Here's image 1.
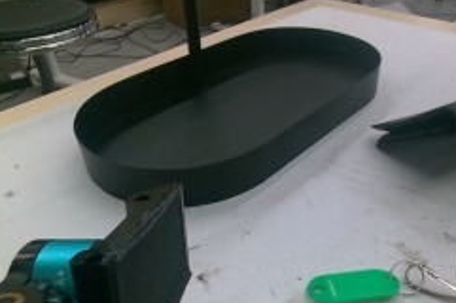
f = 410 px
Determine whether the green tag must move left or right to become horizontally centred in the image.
left
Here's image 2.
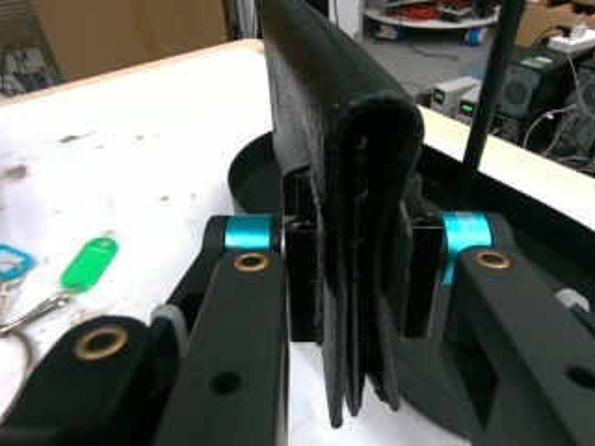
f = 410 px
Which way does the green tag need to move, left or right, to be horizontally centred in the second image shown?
right
